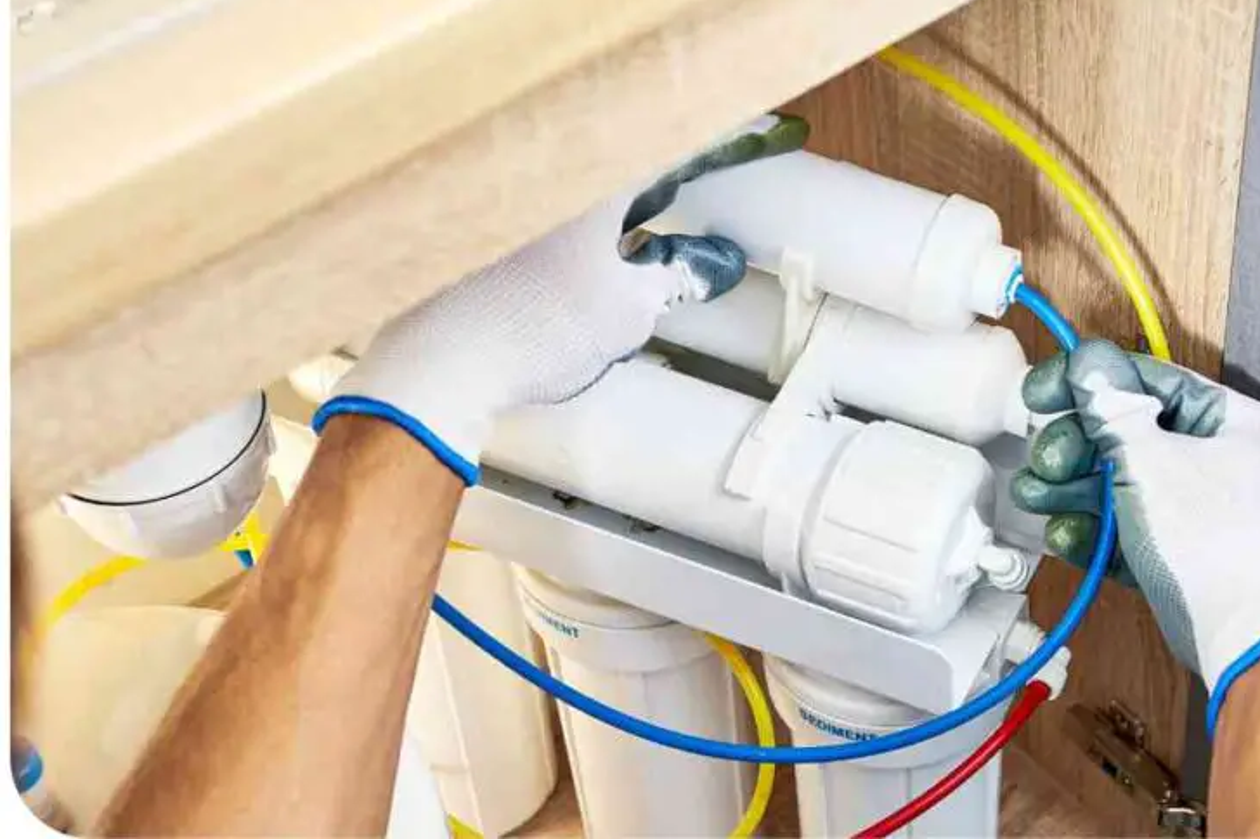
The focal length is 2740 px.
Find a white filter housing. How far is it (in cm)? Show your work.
Pixel: (801, 493)
Edge pixels: (506, 415), (985, 550)
Size in pixels = √((985 − 506)² + (550 − 415)²) = 498 px
Actual size ≈ 21.2 cm
Depth = focal length × actual size / size in pixels = 2740 × 21.2 / 498 = 116.6 cm
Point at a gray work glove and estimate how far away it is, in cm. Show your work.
Pixel: (546, 314)
Edge pixels: (312, 427), (803, 143)
Size in pixels = √((803 − 312)² + (427 − 143)²) = 567 px
Actual size ≈ 23.6 cm
Depth = focal length × actual size / size in pixels = 2740 × 23.6 / 567 = 114.0 cm
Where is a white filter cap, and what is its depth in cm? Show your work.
Pixel: (898, 529)
Edge pixels: (869, 619), (931, 434)
Size in pixels = √((931 − 869)² + (619 − 434)²) = 195 px
Actual size ≈ 8.2 cm
Depth = focal length × actual size / size in pixels = 2740 × 8.2 / 195 = 115.2 cm
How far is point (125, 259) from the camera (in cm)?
84.9
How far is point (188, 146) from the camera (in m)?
0.849
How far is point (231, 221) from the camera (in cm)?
86.3
